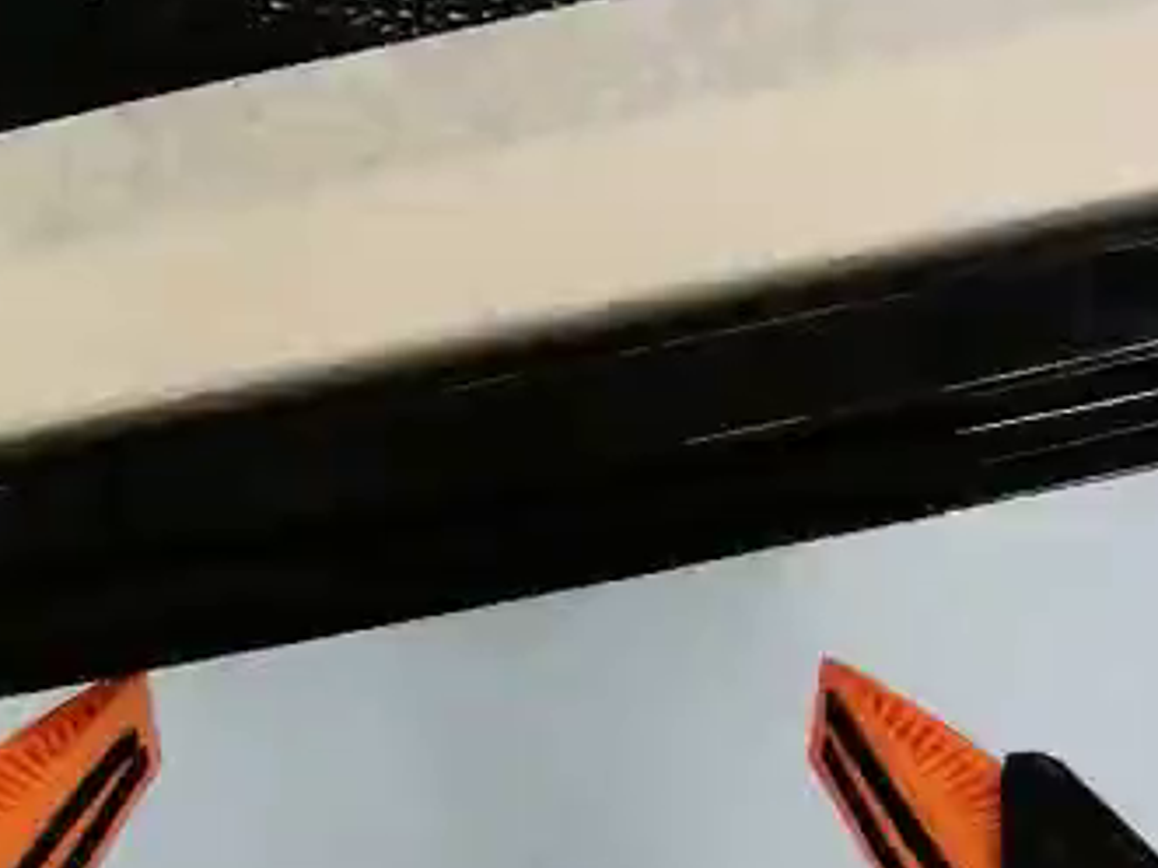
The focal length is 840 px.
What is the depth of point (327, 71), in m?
0.138
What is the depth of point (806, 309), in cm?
13.8
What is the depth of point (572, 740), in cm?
89.4
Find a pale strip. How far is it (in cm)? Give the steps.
Location: (956, 82)
Opposite edges: (526, 23), (590, 317)
Span in pixels = √((590 − 526)² + (317 − 23)²) = 301 px
True span ≈ 5.0 cm
Distance = focal length × true span / span in pixels = 840 × 5.0 / 301 = 14.0 cm
